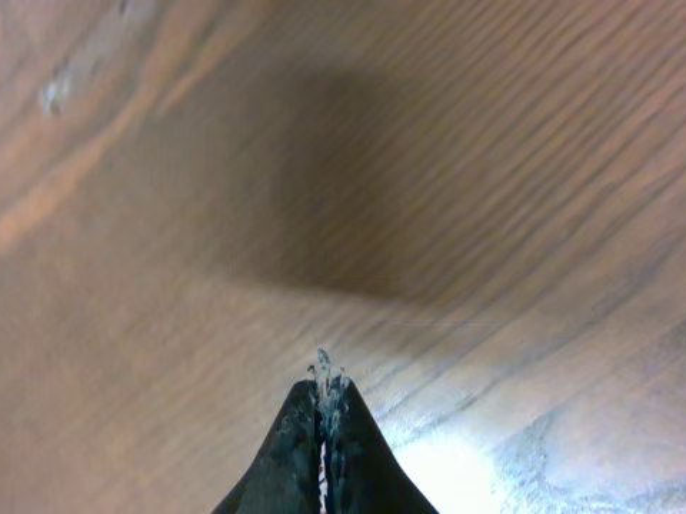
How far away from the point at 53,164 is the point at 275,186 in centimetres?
10.6

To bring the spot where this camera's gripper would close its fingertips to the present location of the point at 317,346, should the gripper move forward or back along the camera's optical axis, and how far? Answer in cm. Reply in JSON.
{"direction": "forward", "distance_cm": 8.1}

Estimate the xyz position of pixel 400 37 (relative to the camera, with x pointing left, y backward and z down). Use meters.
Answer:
(-0.021, -0.175, -0.082)

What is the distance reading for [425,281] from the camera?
0.17 metres

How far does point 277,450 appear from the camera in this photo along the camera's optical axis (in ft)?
0.21

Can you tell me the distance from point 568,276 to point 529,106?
6.1 cm

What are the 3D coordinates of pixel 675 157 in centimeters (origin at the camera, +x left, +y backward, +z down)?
(-10.9, -15.8, -3.3)

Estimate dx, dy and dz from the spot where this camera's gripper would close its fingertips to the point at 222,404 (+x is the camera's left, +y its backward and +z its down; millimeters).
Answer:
(42, -87, 24)

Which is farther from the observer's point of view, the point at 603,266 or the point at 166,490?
the point at 166,490

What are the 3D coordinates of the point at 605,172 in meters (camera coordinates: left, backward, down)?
(-0.088, -0.161, -0.029)

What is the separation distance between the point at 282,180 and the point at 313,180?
13mm

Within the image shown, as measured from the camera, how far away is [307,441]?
0.07 m

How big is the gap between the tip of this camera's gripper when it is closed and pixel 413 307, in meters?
0.08

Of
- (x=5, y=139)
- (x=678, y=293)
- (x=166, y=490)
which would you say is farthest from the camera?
(x=5, y=139)

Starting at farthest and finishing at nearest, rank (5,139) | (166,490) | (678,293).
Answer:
(5,139)
(166,490)
(678,293)

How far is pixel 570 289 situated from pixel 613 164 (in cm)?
4.4

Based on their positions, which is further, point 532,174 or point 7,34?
point 7,34

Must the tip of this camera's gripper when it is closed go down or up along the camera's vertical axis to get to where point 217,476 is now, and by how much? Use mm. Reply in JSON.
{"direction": "down", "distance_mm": 53}

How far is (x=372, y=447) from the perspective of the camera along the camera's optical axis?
2.60 inches

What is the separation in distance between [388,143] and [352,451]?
0.13 metres

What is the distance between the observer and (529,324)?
0.16 m

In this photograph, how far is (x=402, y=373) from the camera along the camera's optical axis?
170mm

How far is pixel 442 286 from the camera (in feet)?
0.56

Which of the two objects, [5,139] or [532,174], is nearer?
[532,174]

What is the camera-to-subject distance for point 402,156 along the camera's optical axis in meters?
0.17

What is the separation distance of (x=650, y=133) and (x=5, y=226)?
263 millimetres

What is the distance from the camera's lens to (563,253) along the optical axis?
0.534 ft
